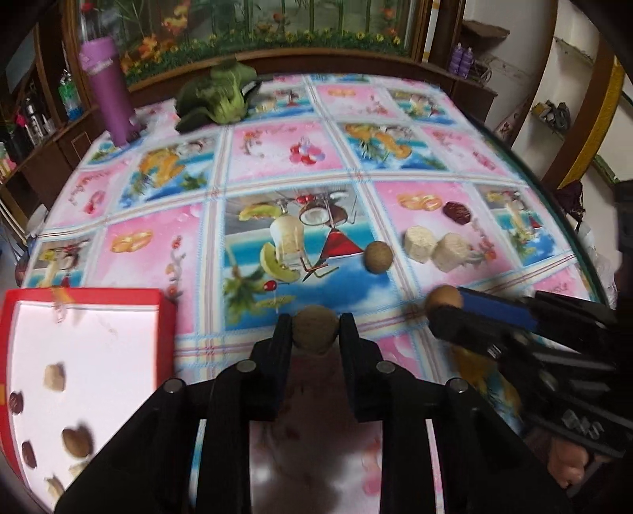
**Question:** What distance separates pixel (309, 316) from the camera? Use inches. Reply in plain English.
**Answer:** Seen from the camera, pixel (309, 316) lies at a depth of 4 in.

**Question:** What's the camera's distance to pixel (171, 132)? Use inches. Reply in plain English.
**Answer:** Pixel (171, 132) lies at roughly 12 in from the camera.

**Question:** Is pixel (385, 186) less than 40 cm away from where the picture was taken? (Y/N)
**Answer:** Y.

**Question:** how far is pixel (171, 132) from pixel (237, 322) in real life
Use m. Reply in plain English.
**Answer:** Taking depth into account, pixel (237, 322) and pixel (171, 132) are 0.33 m apart.

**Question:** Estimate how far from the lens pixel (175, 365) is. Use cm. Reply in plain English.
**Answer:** The distance from the camera to pixel (175, 365) is 13 cm.

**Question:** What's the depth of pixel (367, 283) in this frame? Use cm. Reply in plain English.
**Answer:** Along the camera's viewing axis, pixel (367, 283) is 17 cm out.

